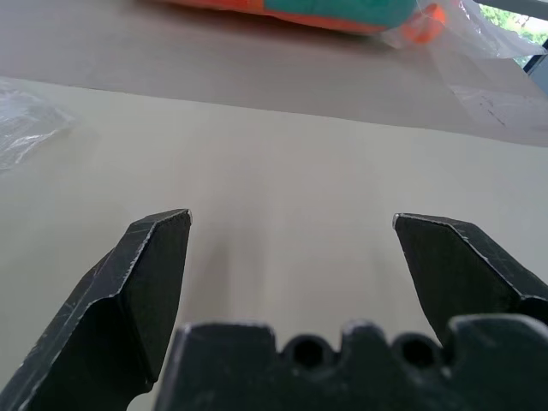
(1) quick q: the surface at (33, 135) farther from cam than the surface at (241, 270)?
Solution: yes
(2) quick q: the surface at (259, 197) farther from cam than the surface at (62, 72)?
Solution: no
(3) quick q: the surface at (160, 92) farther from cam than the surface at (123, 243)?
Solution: yes
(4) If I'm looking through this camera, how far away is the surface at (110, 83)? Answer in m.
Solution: 0.187 metres
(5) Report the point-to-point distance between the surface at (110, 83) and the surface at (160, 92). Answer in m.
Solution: 0.028 metres
